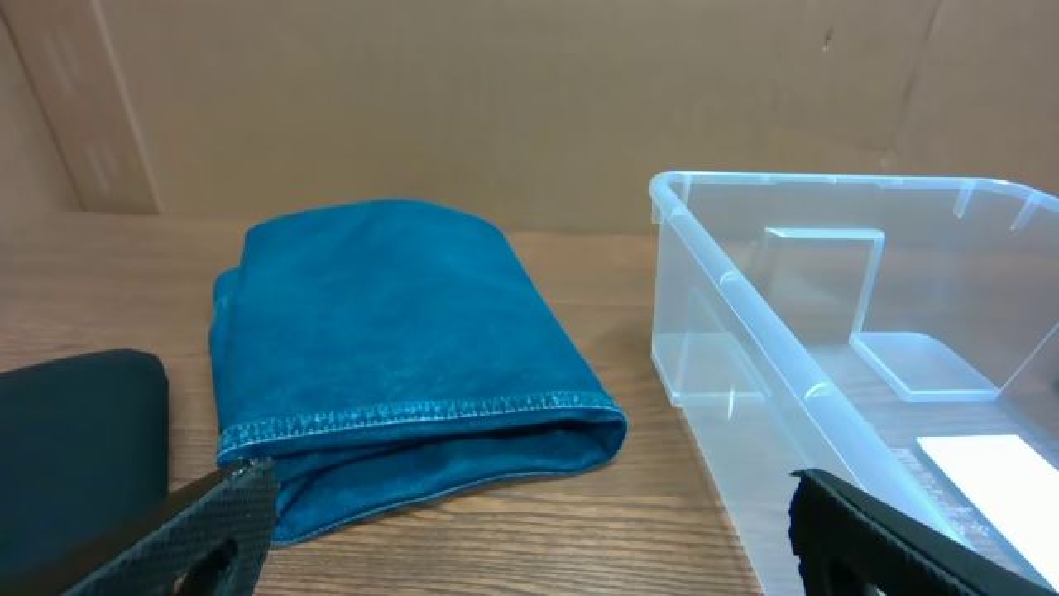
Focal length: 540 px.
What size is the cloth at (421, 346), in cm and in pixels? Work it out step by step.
Real size ≈ 20.5 cm
Opposite edges: (216, 397), (551, 315)
Size in pixels = √((551 − 216)² + (397 − 315)²) = 345 px
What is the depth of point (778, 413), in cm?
20.5
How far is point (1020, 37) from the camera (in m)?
0.531
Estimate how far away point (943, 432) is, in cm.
34.9
